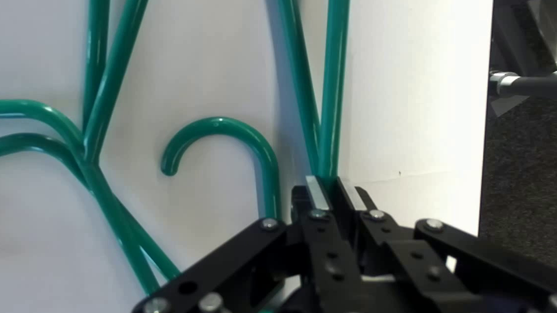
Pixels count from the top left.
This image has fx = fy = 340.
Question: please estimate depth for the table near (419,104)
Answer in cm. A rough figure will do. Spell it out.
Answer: eighteen centimetres

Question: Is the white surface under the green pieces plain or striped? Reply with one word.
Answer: Plain

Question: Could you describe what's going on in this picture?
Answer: A black mechanical gripper reaches in from the bottom over a white surface, with its jaws near some glossy green tubes. More green tubes cross each other on the left, and one curves into a hook in the middle. A dark floor is visible along the right side.

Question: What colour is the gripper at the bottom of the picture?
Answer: Mostly black

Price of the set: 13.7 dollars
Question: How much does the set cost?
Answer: 13.7 dollars

